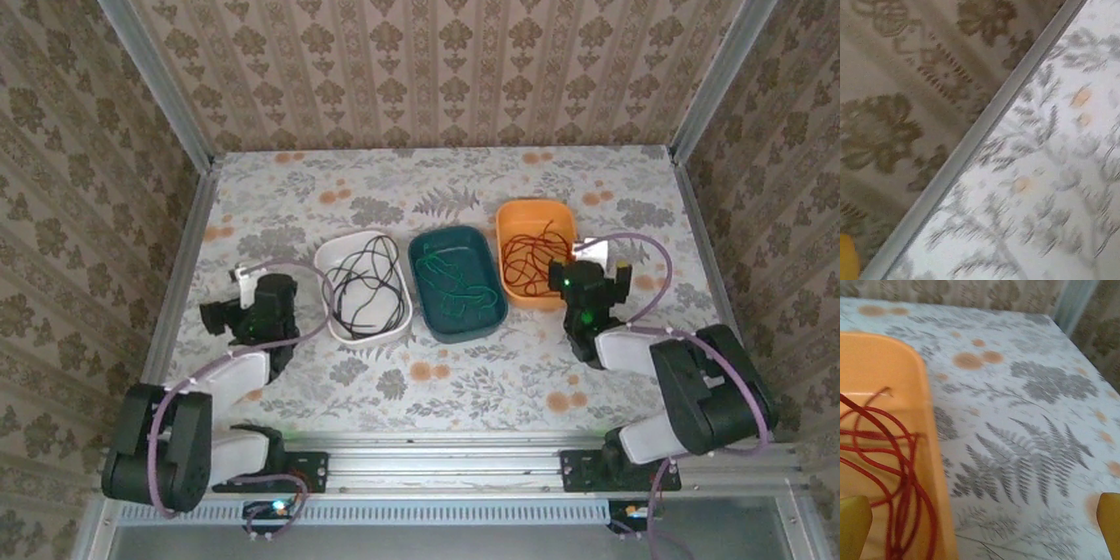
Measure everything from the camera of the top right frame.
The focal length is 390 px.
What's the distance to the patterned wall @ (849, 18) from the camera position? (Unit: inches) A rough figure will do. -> 11 inches.
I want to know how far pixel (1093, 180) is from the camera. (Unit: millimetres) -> 208 millimetres.
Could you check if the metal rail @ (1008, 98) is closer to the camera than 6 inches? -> No.
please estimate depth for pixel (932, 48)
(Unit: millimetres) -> 318 millimetres.
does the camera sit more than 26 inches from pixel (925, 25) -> No.
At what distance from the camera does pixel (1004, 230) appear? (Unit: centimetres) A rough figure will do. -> 22 centimetres.
